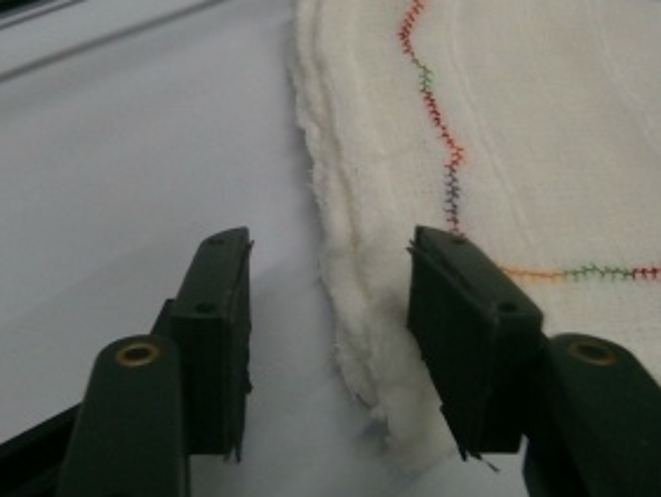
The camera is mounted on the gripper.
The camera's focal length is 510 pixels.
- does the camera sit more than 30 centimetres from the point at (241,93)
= No.
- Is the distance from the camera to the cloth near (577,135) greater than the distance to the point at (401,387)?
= Yes.
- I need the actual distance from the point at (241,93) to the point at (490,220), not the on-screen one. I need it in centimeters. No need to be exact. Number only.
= 8
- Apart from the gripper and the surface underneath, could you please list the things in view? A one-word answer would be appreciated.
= Cloth
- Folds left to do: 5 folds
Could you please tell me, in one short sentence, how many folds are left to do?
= There are 5 folds left to do.
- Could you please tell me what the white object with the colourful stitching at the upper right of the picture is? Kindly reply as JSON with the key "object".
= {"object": "cloth"}
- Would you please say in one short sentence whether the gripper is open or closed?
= The gripper is open.
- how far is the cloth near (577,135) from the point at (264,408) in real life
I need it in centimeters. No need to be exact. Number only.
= 11
